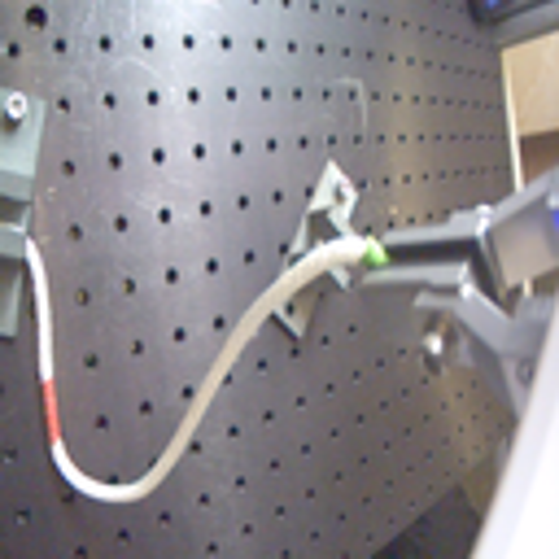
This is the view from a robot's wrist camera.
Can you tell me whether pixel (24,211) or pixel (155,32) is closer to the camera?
Pixel (24,211).
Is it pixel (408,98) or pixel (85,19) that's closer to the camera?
Pixel (85,19).
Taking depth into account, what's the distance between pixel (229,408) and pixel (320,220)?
10.1 cm.
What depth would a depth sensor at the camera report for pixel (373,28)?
33.2 cm.
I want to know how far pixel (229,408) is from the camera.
26.2 cm.
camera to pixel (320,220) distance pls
28.1 cm.
